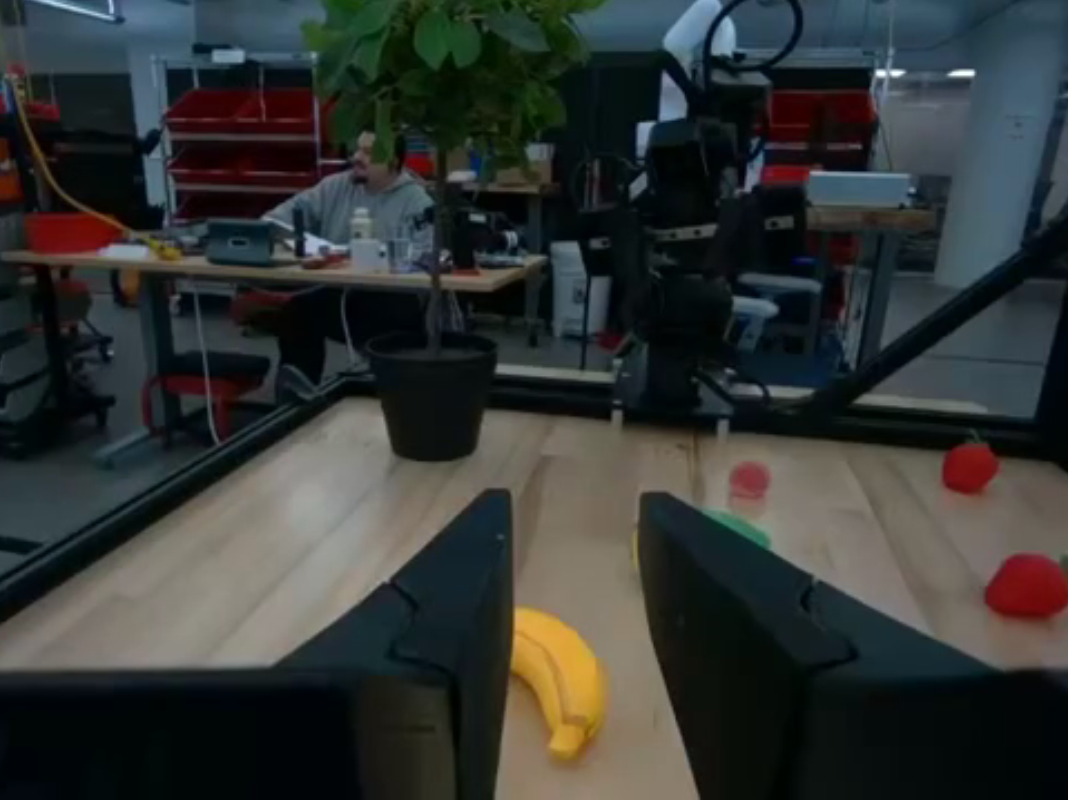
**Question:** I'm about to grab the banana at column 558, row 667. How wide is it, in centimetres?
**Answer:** ~3.3 cm

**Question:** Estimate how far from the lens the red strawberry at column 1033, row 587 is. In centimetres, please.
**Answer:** ~43.2 cm

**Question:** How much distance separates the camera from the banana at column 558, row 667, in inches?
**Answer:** ~13.5 in

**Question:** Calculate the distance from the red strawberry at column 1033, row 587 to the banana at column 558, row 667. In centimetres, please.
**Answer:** ~30.7 cm

